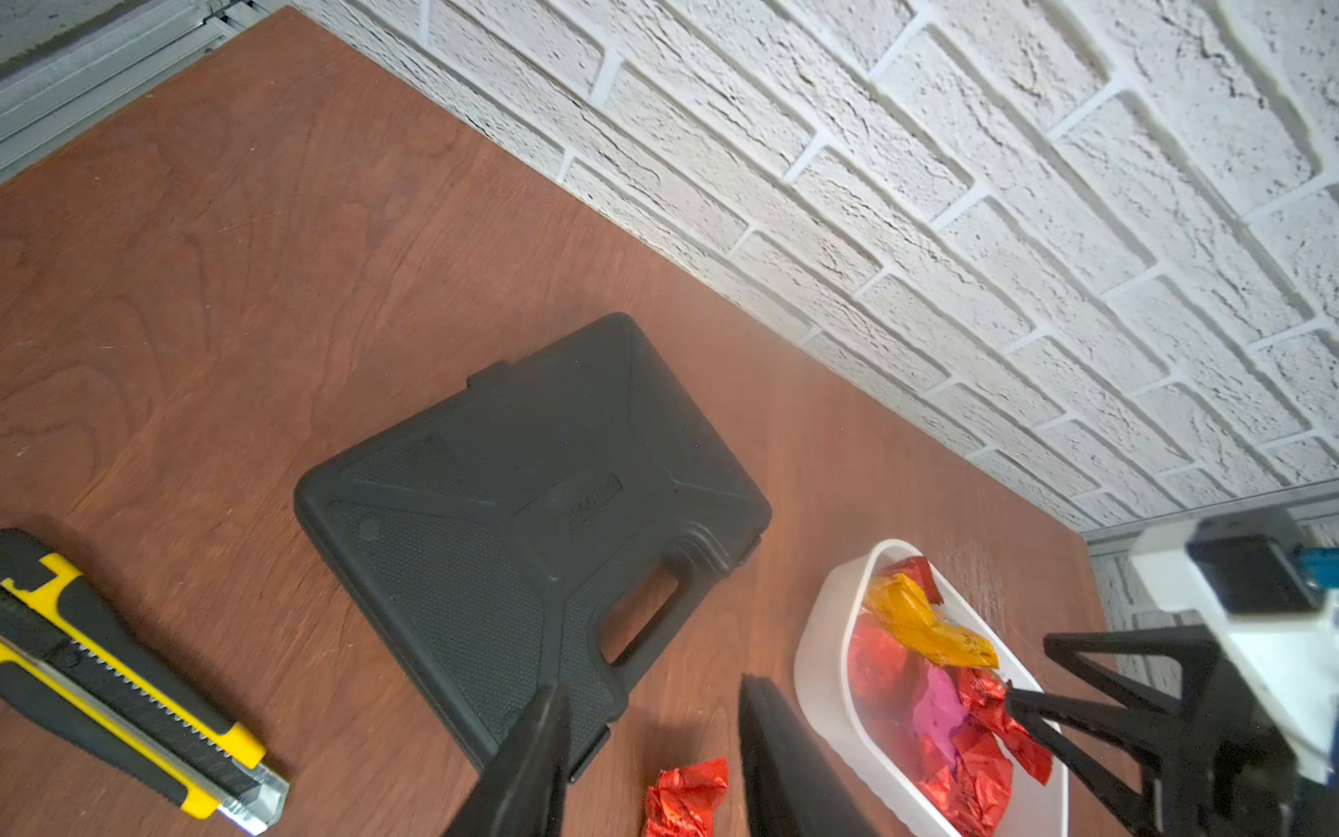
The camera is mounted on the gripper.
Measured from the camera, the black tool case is 25 centimetres away.
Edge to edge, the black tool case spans 22 centimetres.
